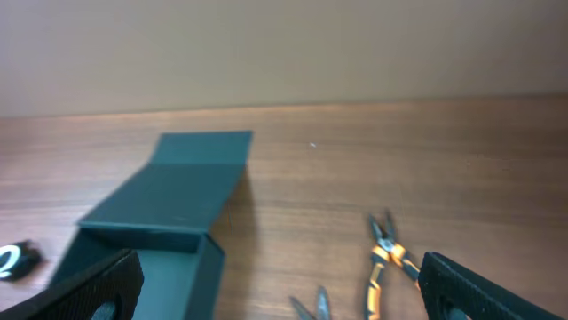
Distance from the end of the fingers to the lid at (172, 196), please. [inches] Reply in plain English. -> The distance from the fingertips to the lid at (172, 196) is 15.2 inches.
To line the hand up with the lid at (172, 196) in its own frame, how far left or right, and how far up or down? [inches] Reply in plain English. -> The sideways and vertical offset from the gripper's axis to the lid at (172, 196) is 6.7 inches left and 6.5 inches down.
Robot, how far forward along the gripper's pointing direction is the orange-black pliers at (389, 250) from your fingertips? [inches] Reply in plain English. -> For the fingertips to be even with the orange-black pliers at (389, 250), the arm must advance 8.8 inches.
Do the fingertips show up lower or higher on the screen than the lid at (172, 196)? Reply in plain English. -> The fingertips are lower in the 2D image.
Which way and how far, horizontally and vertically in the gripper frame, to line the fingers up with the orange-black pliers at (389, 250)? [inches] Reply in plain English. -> Aligning the claw with the orange-black pliers at (389, 250) in the end effector's frame takes 5.5 inches right and 7.7 inches down.
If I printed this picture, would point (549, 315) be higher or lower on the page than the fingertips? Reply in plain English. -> Point (549, 315) is lower in the picture.
